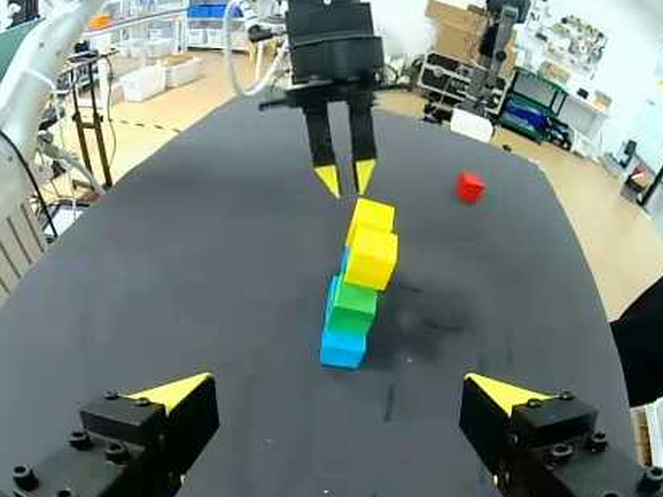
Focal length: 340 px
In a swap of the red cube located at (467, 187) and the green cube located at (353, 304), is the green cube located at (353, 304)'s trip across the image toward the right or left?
Right.
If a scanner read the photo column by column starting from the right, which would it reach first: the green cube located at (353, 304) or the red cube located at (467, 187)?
The red cube.
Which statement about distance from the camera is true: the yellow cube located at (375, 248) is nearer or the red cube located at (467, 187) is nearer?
The yellow cube is nearer.
